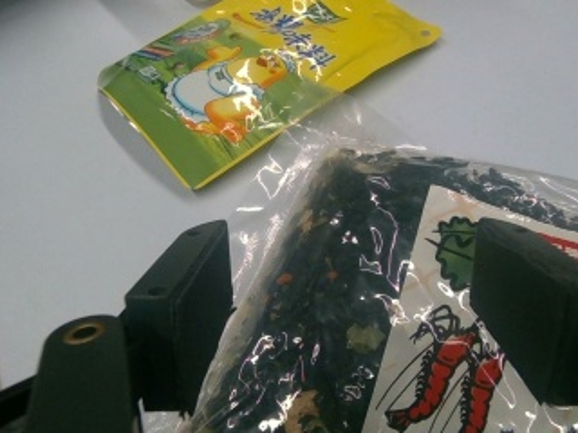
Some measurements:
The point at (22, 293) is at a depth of 0.193m.
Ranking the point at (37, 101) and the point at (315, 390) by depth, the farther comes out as the point at (37, 101).
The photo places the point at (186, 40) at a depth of 0.265m.
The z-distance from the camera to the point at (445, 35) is 0.268m.
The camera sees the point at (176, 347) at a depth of 0.068m.
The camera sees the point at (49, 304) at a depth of 0.187m.
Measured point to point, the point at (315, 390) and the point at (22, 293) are 0.151m apart.
